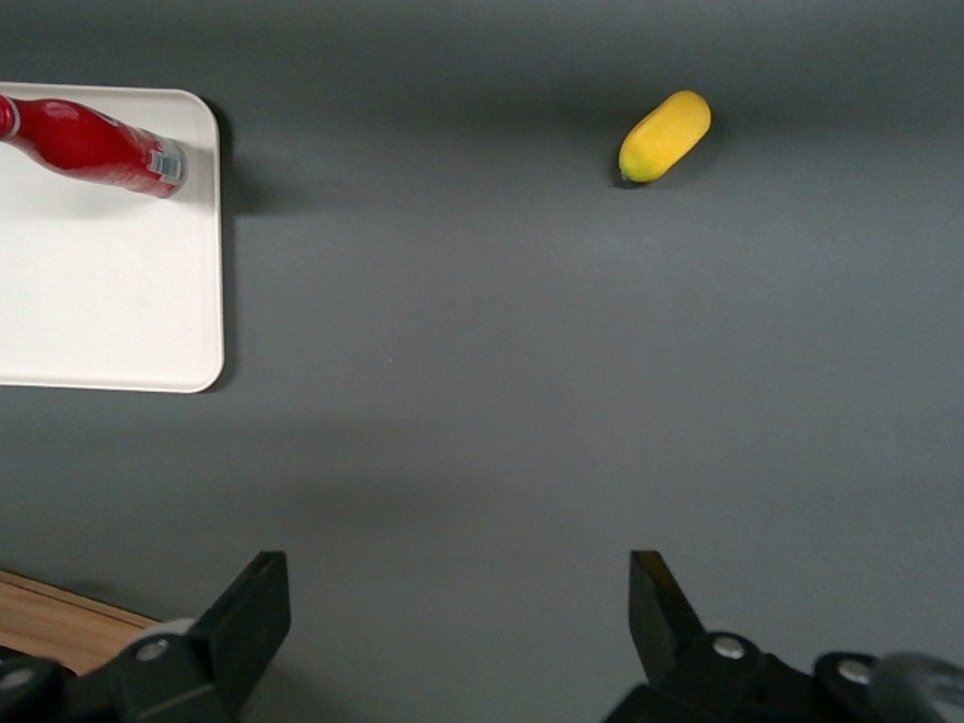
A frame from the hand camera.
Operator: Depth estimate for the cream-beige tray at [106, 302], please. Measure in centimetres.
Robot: About 52.8 cm
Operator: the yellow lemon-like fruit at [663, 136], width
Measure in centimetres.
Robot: About 4.4 cm
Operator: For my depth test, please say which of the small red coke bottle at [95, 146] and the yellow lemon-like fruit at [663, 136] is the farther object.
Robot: The yellow lemon-like fruit
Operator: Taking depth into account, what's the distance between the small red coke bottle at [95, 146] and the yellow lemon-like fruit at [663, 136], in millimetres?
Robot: About 414 mm
